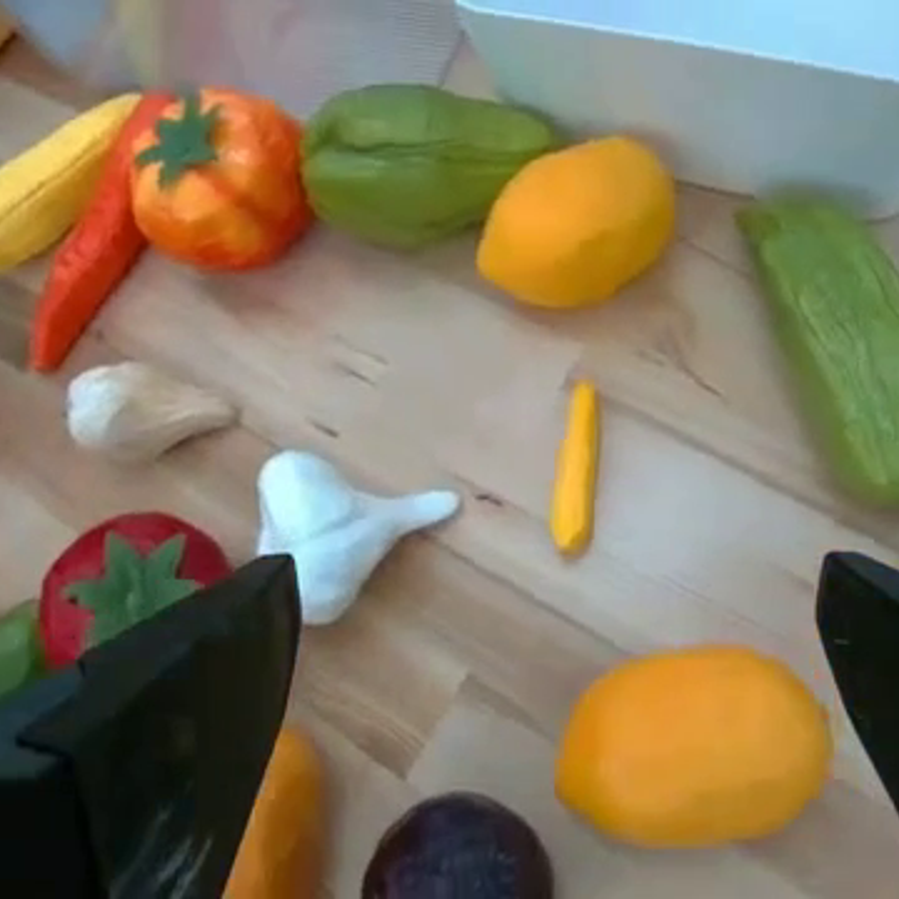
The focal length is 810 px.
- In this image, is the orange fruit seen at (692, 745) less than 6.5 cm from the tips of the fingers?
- No
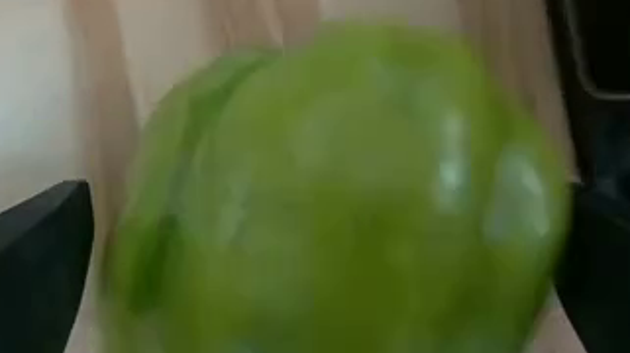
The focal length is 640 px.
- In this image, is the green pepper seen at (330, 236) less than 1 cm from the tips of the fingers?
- No
